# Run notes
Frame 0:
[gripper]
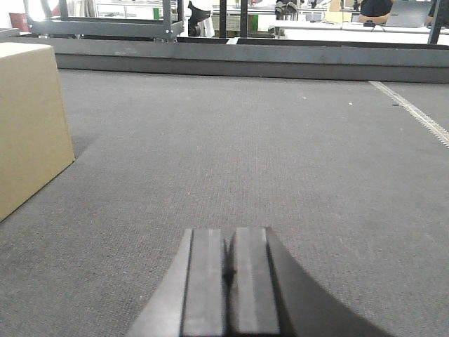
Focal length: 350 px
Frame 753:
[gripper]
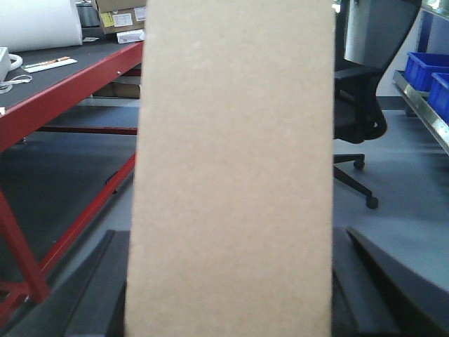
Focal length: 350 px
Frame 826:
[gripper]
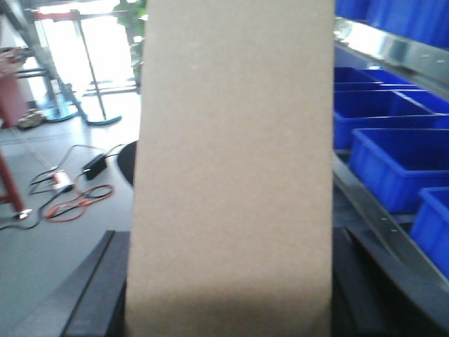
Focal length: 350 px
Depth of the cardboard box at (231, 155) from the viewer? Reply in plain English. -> Around 8.2 cm.
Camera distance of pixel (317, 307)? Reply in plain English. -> Roughly 7.9 cm.
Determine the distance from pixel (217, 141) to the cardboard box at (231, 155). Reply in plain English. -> They're about 0.5 cm apart.
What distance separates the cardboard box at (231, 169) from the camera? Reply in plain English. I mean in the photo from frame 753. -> 8.3 cm from the camera.
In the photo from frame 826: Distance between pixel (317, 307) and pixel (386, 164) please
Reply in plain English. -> Best guess: 100.3 cm.
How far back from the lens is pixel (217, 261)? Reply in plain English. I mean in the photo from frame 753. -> The camera is 8.1 cm from pixel (217, 261).
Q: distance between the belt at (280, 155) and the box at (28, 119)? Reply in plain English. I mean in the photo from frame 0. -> They're about 31.9 cm apart.
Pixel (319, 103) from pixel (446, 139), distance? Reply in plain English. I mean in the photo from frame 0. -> About 24.5 cm apart.
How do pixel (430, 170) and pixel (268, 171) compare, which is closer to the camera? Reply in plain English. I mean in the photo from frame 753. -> The closer one is pixel (268, 171).
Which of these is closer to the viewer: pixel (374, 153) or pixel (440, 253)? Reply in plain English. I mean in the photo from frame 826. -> Pixel (440, 253) is closer to the camera.
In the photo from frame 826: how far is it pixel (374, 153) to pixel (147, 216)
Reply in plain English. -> My estimate is 103.7 cm.
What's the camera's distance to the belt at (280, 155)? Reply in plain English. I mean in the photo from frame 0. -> Close to 49.7 cm.
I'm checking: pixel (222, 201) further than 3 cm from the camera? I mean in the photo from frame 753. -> Yes
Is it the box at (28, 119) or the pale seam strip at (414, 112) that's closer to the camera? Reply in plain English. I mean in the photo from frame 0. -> The closer one is the box.
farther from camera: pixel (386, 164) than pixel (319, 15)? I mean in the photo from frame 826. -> Yes
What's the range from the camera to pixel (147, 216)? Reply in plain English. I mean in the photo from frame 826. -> Its depth is about 8.0 cm.
